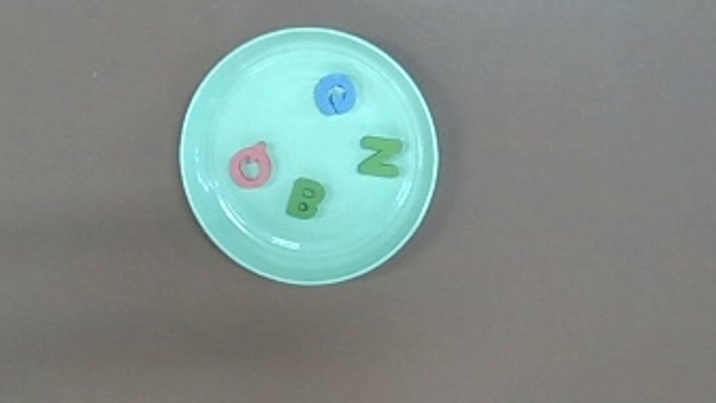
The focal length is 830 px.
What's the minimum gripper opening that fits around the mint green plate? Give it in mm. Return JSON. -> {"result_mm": 198}
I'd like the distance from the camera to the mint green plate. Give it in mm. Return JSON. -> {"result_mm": 654}
